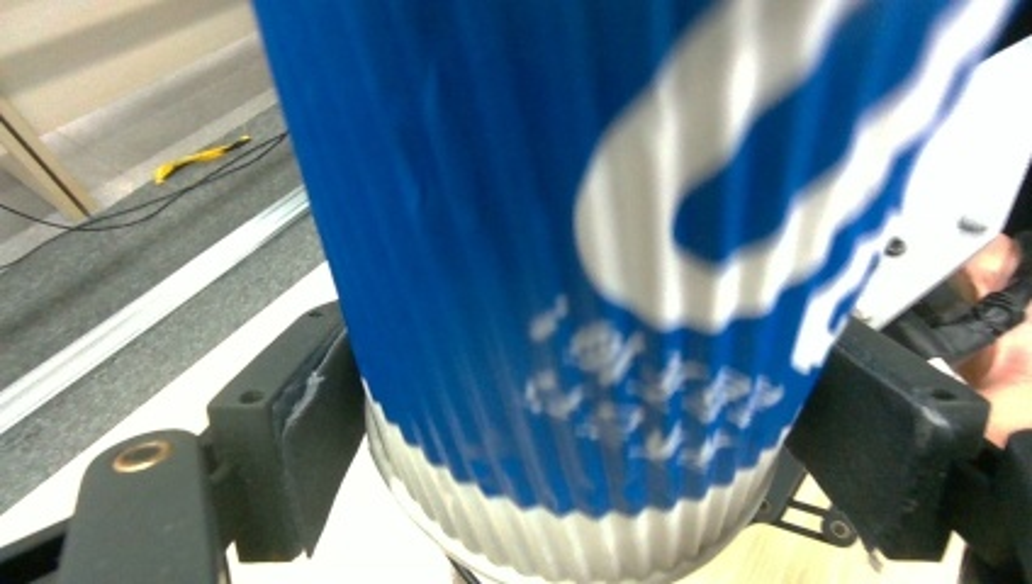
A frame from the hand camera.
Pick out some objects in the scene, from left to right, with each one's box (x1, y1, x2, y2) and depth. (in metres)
- black cable: [0, 131, 287, 273]; 1.609 m
- yellow hand tool: [153, 136, 251, 185]; 1.519 m
- black cable: [884, 231, 1032, 365]; 0.147 m

